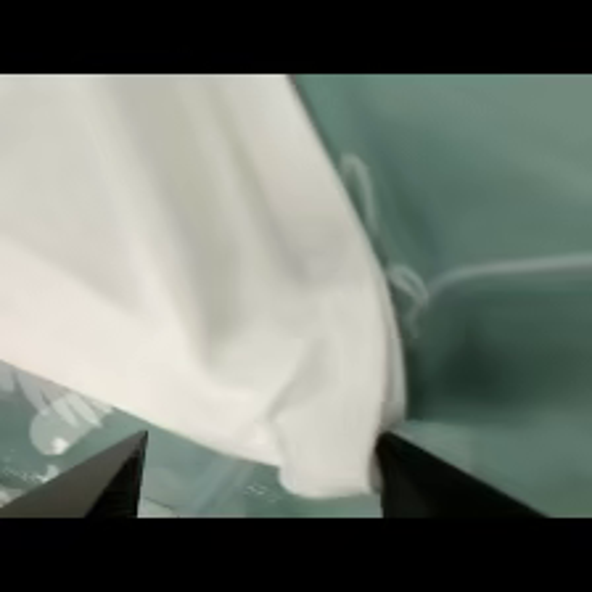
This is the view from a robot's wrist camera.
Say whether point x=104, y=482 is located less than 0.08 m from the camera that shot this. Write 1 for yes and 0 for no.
0

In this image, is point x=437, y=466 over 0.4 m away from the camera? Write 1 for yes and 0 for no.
0

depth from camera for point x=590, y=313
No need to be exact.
roughly 0.12 m

